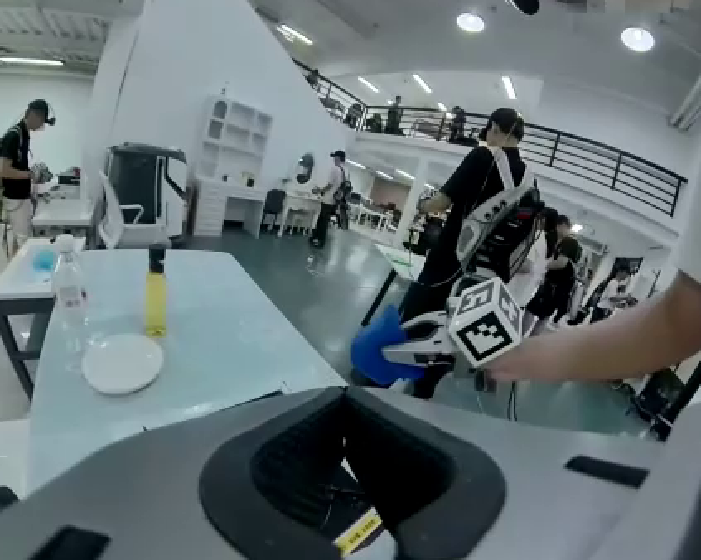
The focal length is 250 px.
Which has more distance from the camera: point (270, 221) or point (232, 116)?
point (270, 221)

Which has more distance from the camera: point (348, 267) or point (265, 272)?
point (348, 267)

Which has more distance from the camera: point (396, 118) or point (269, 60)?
point (396, 118)

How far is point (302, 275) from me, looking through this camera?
approximately 297 centimetres

